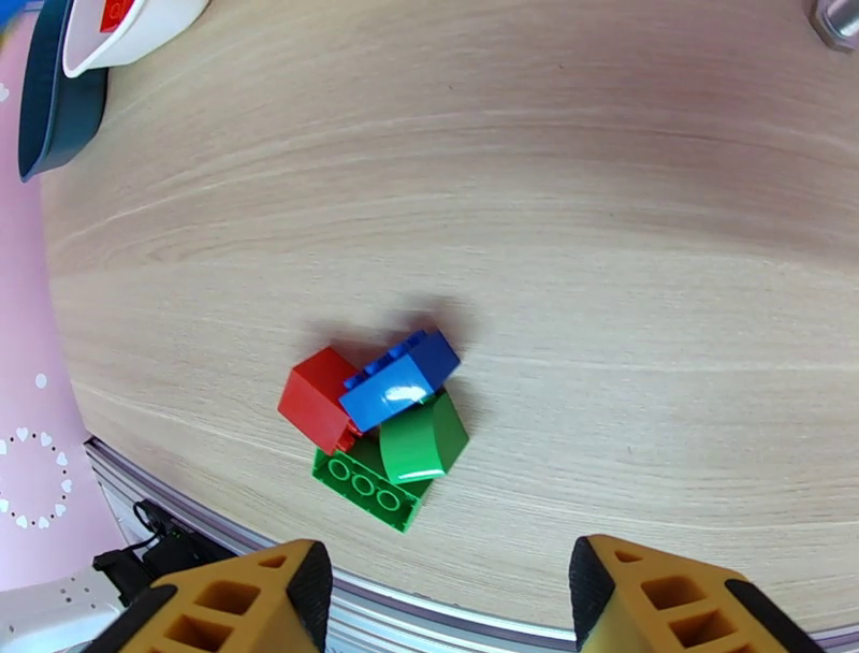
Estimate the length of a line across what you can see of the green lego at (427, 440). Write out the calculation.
Real span ~ 4.2 cm
Edges: (383, 463), (462, 423)
Span in the image = sqrt((462 - 383)**2 + (463 - 423)**2) = 89 px
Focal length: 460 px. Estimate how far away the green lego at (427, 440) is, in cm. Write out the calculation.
Depth = focal length * real span / span in the image = 460 * 4.2 / 89 = 21.7 cm
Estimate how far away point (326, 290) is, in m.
0.226
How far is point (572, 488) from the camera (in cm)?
20.7
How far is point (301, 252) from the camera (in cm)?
22.6
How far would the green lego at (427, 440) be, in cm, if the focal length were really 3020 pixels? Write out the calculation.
Depth = focal length * real span / span in the image = 3020 * 4.2 / 89 = 142.5 cm
